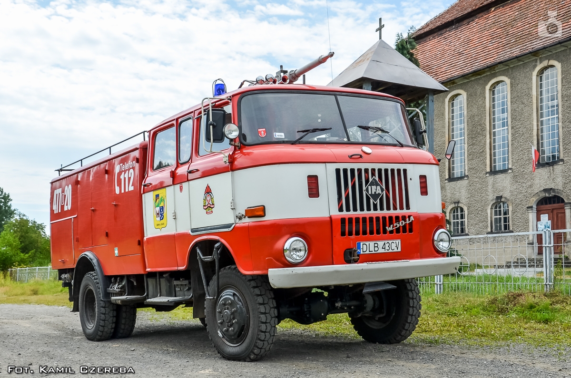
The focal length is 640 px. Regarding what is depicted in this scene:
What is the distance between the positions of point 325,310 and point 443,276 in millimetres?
6194

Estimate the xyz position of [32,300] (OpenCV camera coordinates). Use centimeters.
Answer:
(-853, 377, 2173)

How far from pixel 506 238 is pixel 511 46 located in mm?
17197

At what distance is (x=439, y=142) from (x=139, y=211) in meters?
23.6

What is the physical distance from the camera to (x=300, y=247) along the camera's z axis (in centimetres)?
611

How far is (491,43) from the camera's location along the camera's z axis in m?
28.1

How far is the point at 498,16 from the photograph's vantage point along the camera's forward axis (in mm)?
28688

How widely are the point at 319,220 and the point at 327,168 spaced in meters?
0.52

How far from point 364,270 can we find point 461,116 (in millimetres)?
24621

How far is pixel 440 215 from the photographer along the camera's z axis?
6.98 metres

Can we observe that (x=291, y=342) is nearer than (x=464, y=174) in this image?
Yes

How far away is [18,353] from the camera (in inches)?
305

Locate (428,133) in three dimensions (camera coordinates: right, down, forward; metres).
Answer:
(3.25, -1.26, 14.66)

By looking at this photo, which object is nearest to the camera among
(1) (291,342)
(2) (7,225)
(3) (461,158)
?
(1) (291,342)

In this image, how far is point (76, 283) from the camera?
1043 centimetres

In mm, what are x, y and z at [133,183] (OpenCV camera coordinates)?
(-2058, -71, 8727)

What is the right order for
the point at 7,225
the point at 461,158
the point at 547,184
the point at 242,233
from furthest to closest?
1. the point at 7,225
2. the point at 461,158
3. the point at 547,184
4. the point at 242,233

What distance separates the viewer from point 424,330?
8852 millimetres

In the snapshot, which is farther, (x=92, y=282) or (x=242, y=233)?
(x=92, y=282)

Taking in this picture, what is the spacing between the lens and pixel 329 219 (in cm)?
623

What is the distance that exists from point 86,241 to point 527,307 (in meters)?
6.90

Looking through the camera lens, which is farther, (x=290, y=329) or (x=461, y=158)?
(x=461, y=158)

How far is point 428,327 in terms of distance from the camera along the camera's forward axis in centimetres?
907
